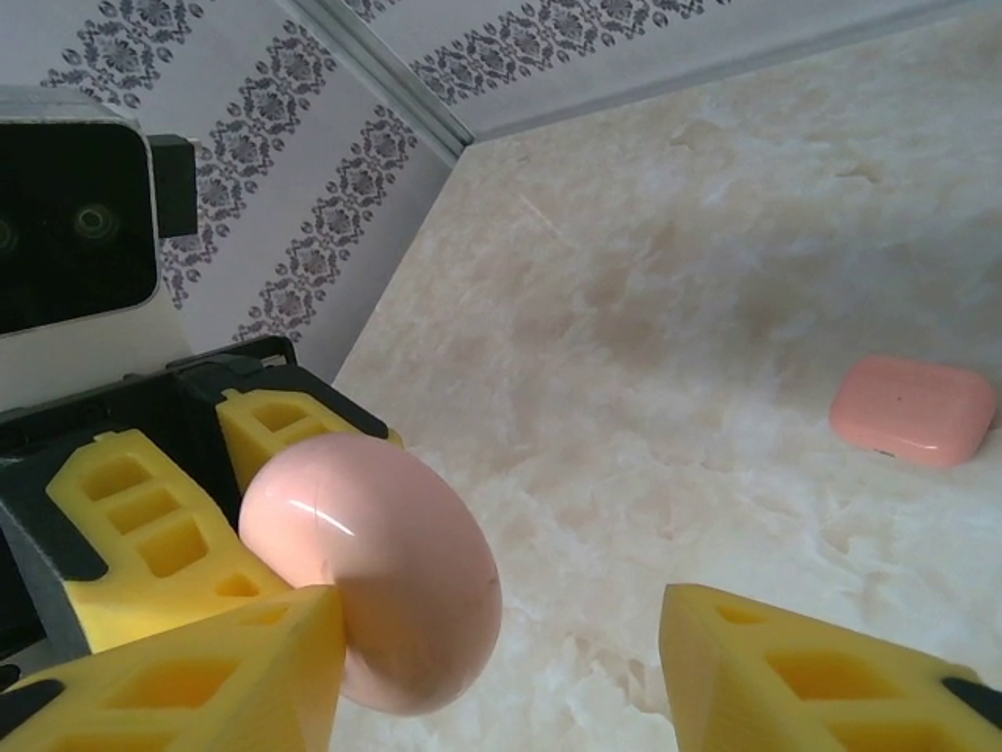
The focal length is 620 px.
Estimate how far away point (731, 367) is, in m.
0.358
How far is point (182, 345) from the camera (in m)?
0.158
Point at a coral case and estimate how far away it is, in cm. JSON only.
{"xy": [913, 411], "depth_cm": 26.2}
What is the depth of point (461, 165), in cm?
76.5
